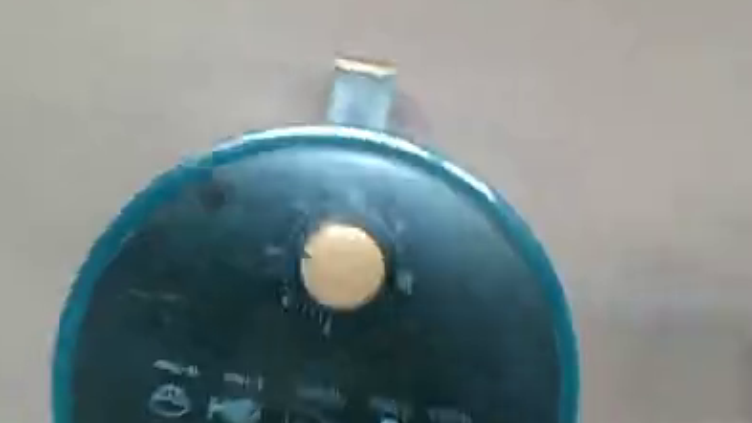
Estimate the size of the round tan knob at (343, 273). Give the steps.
Actual size: about 3.1 cm
Opposite edges: (343, 224), (343, 309)
Size in the image = 309 - 224 = 85 px
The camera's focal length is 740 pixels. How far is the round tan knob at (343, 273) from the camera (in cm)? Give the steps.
Depth = focal length * actual size / size in the image = 740 * 3.1 / 85 = 27.0 cm
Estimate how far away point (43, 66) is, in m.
0.531
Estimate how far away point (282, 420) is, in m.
0.291
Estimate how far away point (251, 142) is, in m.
0.284
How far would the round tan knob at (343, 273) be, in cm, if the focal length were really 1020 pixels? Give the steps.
Depth = focal length * actual size / size in the image = 1020 * 3.1 / 85 = 37.2 cm
